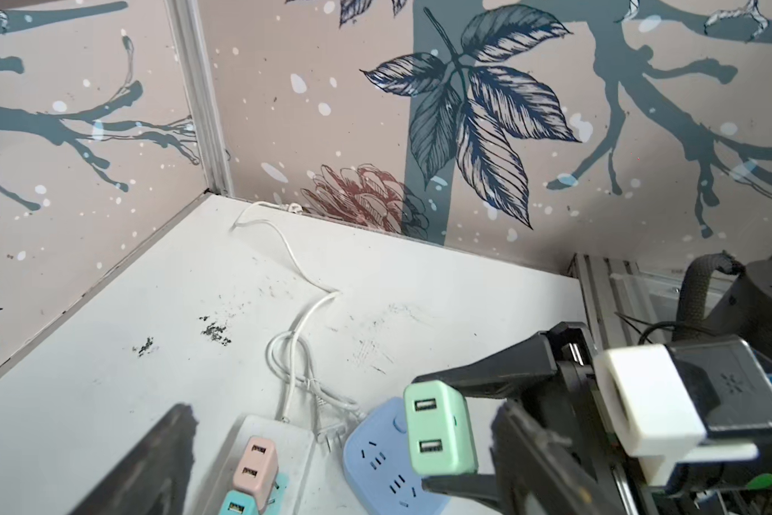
Query: If you listed the objects in the order a Hebrew reader scans a line, which comes first, the power strip or the teal plug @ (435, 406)?
Result: the teal plug
Query: If the camera were focused on the power strip, would switching to the teal plug mean focusing farther away?
Result: no
Query: Would a gripper moving from the power strip to the teal plug need to go rightward in the frame?
Result: yes
Query: Flicking between left and right images of a stereo camera here, which would appear to jump more: the blue socket block @ (405, 509) or the teal plug?
Result: the teal plug
